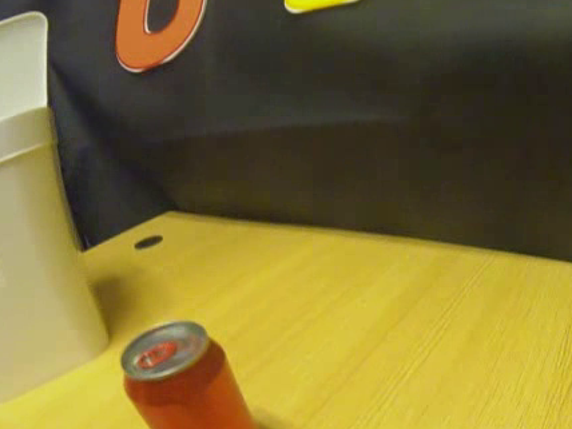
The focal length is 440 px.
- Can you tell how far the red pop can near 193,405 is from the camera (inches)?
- 7.7 in
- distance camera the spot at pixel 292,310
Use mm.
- 429 mm
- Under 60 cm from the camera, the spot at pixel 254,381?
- Yes
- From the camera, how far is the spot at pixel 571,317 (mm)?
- 323 mm
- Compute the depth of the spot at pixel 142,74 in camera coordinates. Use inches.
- 28.9 in
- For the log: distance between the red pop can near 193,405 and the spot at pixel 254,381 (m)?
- 0.143 m
